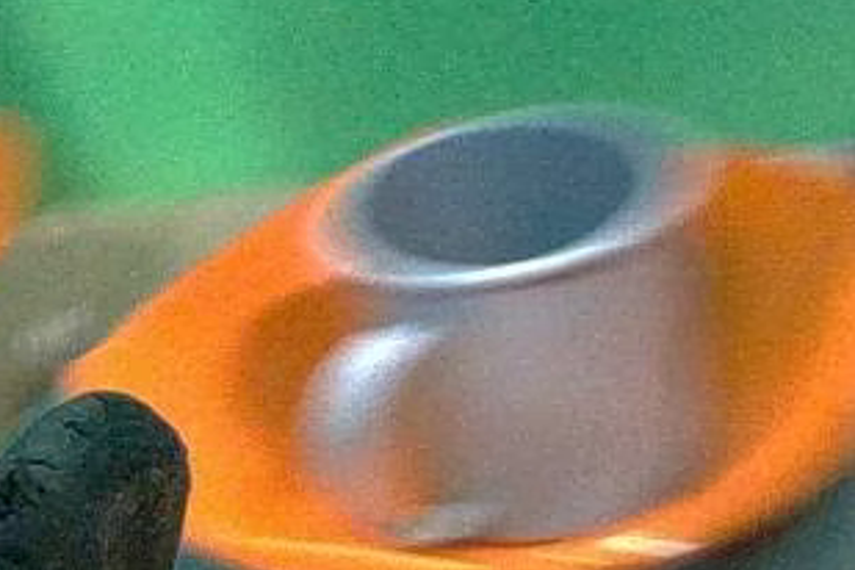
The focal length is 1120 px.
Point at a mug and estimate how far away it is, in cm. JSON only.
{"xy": [521, 391], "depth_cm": 22.0}
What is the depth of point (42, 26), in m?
0.473
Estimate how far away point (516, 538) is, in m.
0.234
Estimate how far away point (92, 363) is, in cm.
25.8
